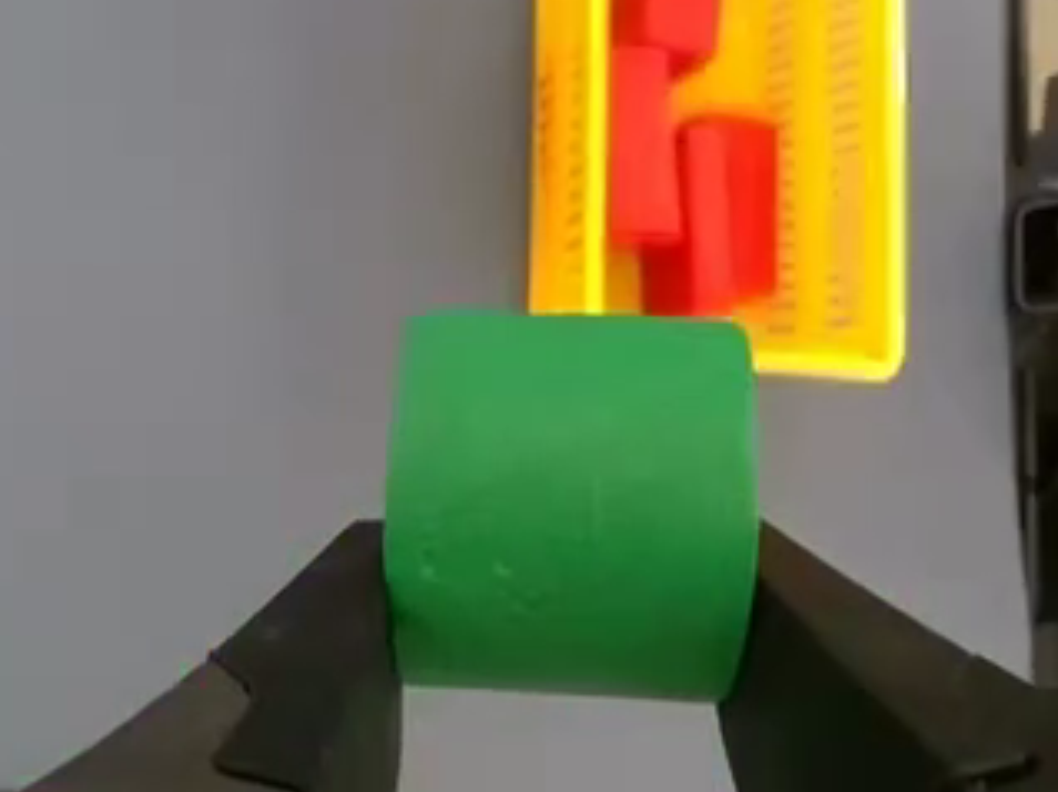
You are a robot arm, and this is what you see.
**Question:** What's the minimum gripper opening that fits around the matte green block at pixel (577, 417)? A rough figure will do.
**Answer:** 3cm

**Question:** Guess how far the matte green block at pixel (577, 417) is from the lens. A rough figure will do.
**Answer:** The camera is 10cm from the matte green block at pixel (577, 417).

